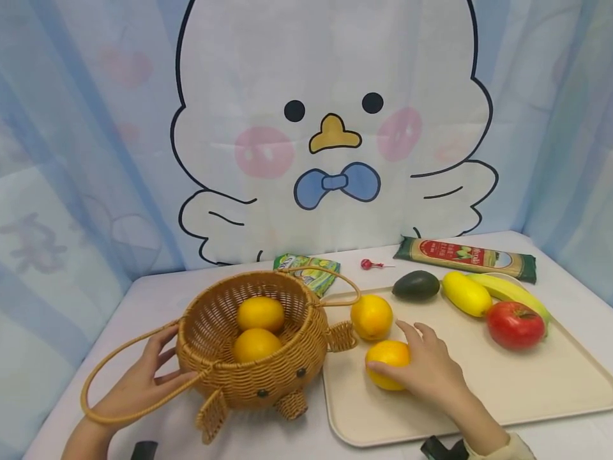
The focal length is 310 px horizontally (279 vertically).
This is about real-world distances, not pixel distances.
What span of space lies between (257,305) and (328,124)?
1.378 ft

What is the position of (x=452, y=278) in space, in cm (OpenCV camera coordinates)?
(29.7, 11.0, 61.5)

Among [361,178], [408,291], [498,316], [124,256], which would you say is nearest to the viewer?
[498,316]

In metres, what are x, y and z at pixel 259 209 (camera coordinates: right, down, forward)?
(-0.107, -0.051, 0.712)

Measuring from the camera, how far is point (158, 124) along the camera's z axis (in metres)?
0.59

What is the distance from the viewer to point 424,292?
1.990ft

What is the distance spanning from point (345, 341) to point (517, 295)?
352 millimetres

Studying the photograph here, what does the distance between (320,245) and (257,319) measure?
298 millimetres

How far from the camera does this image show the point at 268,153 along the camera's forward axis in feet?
2.01

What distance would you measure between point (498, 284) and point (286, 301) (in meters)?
0.42

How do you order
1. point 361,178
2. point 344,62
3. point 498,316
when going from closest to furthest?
point 498,316 → point 344,62 → point 361,178

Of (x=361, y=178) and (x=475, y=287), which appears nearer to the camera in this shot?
(x=475, y=287)

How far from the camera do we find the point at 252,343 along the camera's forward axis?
50.0 cm

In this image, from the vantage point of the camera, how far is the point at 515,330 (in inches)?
18.50

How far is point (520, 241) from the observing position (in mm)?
723

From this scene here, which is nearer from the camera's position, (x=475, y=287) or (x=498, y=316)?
(x=498, y=316)

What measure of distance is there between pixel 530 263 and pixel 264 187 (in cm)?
60.7

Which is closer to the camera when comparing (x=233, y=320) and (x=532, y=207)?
(x=233, y=320)

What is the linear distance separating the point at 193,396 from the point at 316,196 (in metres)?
0.48

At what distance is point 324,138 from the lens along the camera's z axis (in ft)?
2.15

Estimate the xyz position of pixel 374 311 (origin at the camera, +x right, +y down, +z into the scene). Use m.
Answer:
(0.119, 0.157, 0.533)

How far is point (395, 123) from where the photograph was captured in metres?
0.61

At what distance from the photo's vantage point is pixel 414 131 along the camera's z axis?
0.64 metres
